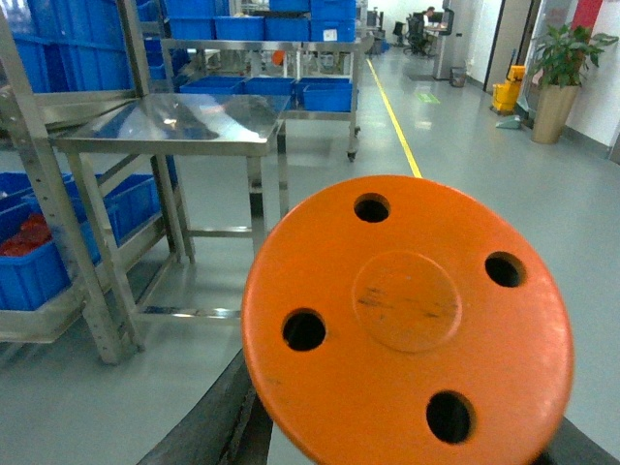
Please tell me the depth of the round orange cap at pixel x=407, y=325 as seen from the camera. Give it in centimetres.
about 7.7 cm

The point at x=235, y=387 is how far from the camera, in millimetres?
about 78 mm

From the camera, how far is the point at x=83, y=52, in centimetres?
about 122.3 cm

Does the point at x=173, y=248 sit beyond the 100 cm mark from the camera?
yep

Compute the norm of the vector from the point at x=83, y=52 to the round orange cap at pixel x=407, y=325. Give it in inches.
about 59.2 in

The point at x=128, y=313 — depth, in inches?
about 50.9 in

